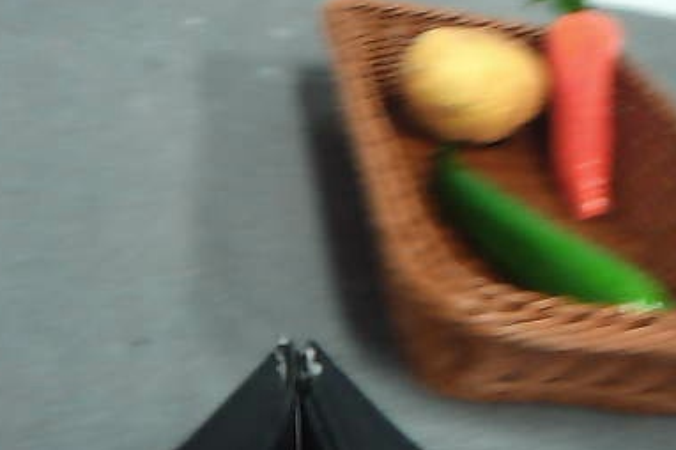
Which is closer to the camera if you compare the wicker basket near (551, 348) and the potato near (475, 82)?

The wicker basket

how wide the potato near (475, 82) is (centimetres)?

About 8.4 centimetres

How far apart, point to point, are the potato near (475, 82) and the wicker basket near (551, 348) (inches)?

About 7.7 inches

